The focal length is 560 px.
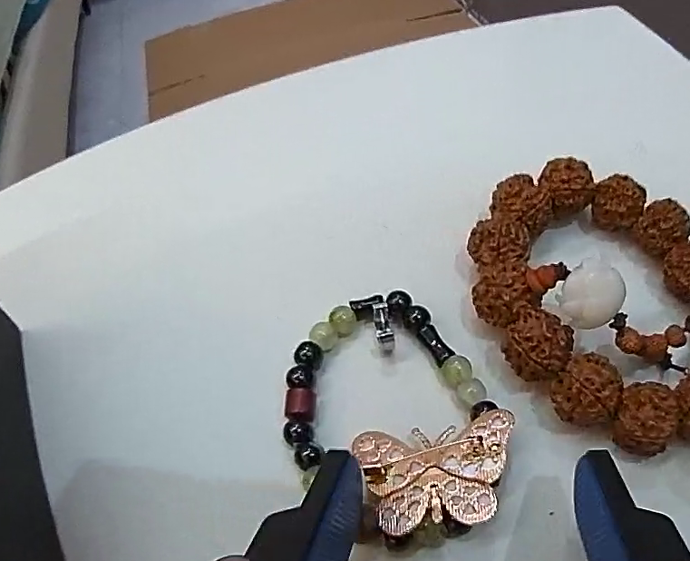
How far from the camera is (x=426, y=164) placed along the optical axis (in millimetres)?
192

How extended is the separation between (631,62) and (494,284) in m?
0.157

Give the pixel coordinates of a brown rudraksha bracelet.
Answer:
[615, 306]

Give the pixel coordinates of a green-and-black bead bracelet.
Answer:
[305,378]

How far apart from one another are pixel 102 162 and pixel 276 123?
0.249 feet

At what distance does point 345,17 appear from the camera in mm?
1100

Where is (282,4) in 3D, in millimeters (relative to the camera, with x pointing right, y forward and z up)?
(-168, 1168, 625)

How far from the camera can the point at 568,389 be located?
127 millimetres

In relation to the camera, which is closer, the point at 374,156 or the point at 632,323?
the point at 632,323

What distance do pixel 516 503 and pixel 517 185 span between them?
0.092m

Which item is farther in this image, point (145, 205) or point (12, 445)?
point (145, 205)

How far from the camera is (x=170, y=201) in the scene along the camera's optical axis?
19.6 centimetres

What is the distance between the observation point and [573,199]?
16.2 cm

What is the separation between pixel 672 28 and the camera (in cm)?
58.1

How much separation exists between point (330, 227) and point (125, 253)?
73 millimetres

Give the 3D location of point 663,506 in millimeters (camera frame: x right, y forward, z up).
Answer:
(79, 116, -58)

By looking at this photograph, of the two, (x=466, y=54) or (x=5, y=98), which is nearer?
(x=466, y=54)

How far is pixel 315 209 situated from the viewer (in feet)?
0.608

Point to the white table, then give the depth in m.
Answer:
[189,270], 0.177 m

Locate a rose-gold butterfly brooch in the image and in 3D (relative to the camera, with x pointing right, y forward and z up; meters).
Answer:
[438, 483], at (0.021, 0.122, -0.047)

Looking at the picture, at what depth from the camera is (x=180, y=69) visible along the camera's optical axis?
1051mm
